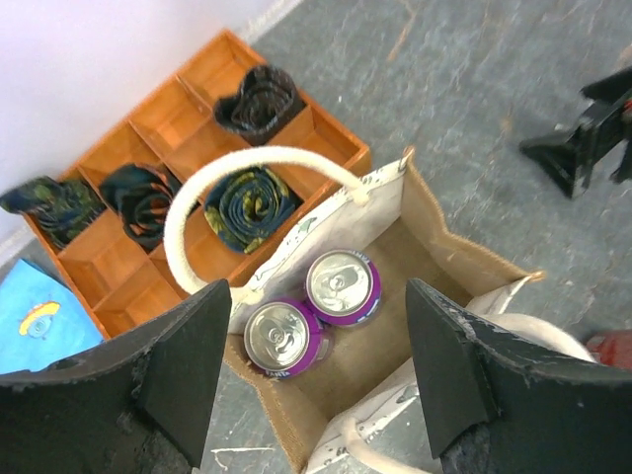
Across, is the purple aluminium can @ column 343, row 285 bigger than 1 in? yes
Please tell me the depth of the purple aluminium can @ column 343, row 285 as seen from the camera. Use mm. It's roughly 312 mm from the lens.
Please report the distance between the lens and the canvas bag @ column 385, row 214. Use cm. I'd estimate 37.6 cm.
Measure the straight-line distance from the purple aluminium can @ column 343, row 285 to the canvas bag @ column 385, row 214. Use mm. Somewhere around 99 mm.
